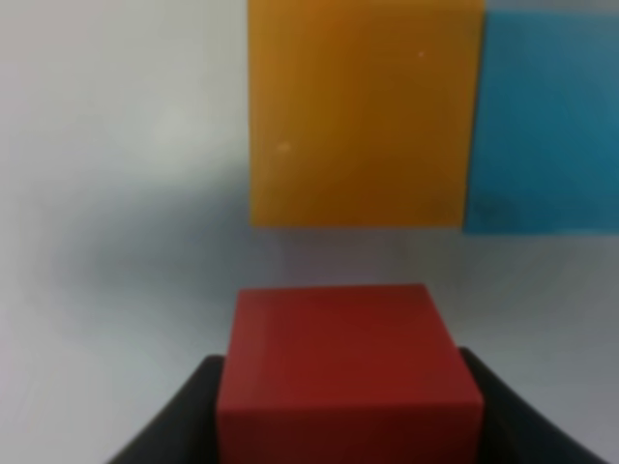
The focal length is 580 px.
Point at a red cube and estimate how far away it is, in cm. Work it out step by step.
Position in the image: (348, 371)
Edges: (222, 374), (469, 374)
Size in pixels = 469 - 222 = 247 px
Physical size ~ 4.3 cm
Distance from the camera = focal length * physical size / size in pixels = 580 * 4.3 / 247 = 10.1 cm
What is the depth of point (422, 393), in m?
0.096
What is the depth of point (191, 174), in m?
0.141
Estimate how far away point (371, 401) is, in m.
0.094
